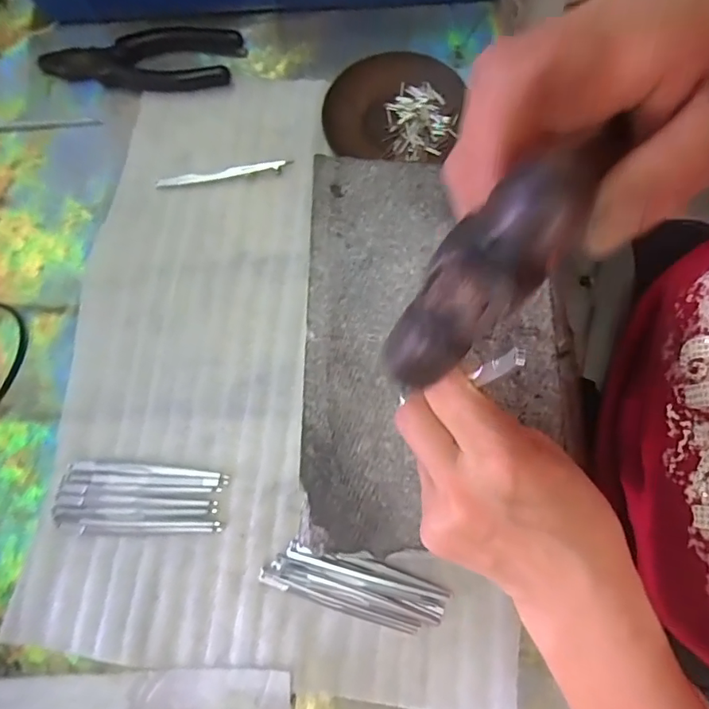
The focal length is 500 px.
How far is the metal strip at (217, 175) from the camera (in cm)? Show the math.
Opposite edges: (155, 185), (289, 164)
Physical size across the view: about 10.6 cm
Size in pixels = sqrt((289 - 155)^2 + (185 - 164)^2) = 136 px
Depth = focal length * physical size / size in pixels = 500 * 10.6 / 136 = 39.0 cm
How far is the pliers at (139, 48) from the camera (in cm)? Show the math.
Opposite edges: (38, 66), (246, 54)
Physical size across the view: about 17.2 cm
Size in pixels = sqrt((246 - 38)^2 + (66 - 54)^2) = 208 px
Depth = focal length * physical size / size in pixels = 500 * 17.2 / 208 = 41.3 cm
